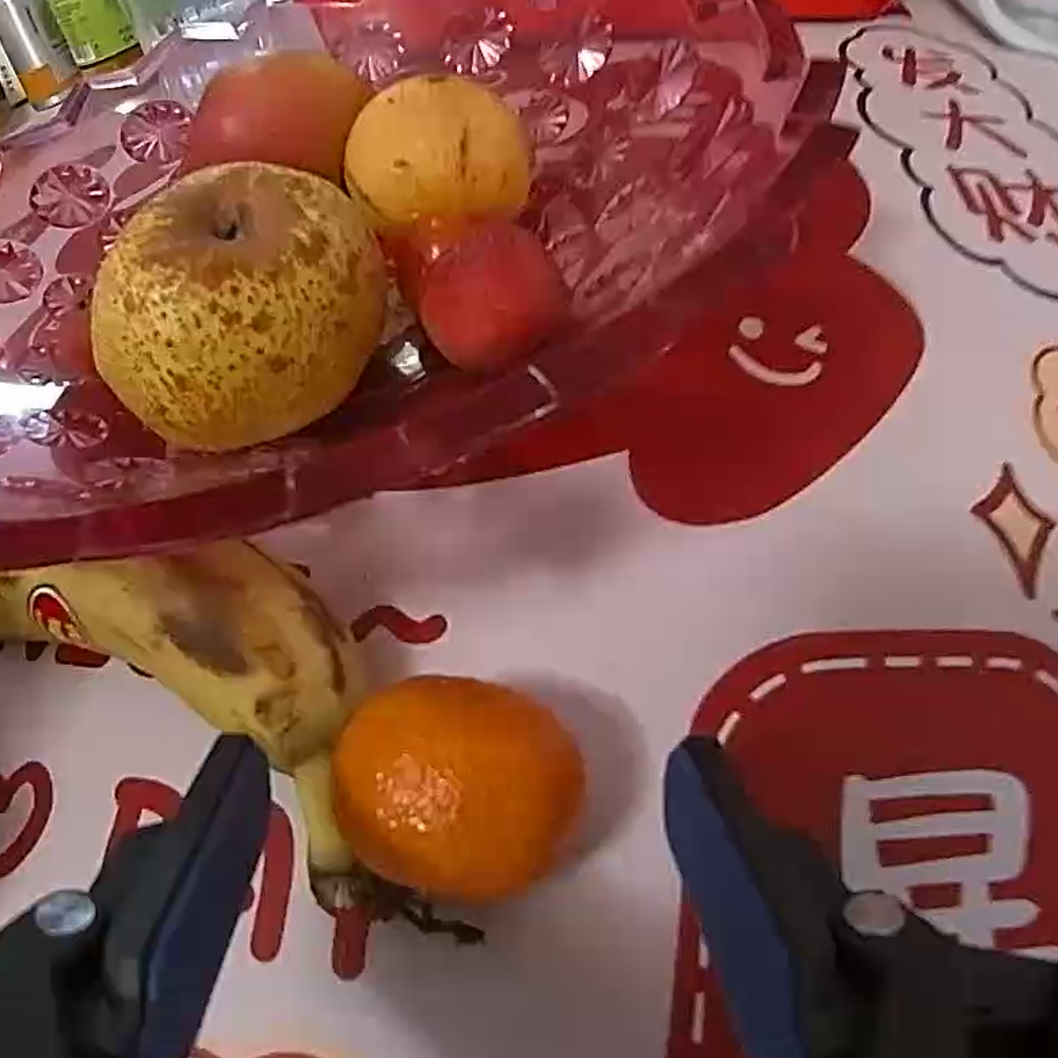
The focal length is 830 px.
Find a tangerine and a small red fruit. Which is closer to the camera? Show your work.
Tangerine: at (459, 779), depth ≈ 11.6 cm
Small red fruit: at (488, 296), depth ≈ 17.5 cm
Comparison: 11.6 < 17.5
Closer: tangerine
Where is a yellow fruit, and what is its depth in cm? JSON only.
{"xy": [240, 296], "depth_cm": 16.1}
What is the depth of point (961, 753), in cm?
13.1
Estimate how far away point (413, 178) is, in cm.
20.7
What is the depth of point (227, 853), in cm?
9.3
